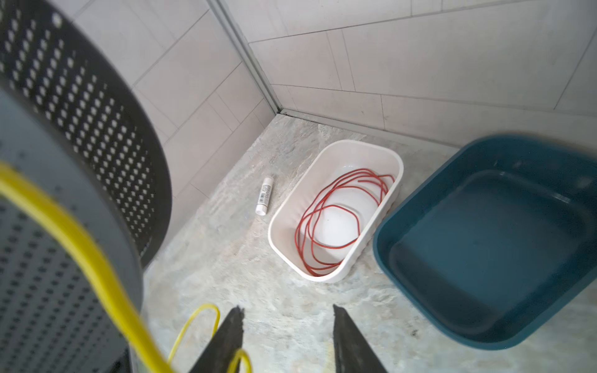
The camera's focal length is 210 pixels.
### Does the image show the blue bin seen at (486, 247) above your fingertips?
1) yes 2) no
1

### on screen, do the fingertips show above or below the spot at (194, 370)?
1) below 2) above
2

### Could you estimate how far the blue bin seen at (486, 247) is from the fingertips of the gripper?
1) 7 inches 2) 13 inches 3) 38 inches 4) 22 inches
2

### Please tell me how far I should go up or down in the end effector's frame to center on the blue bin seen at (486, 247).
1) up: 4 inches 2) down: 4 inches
2

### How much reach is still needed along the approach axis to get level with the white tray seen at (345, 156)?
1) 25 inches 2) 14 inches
2

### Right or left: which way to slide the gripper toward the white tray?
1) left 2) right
2

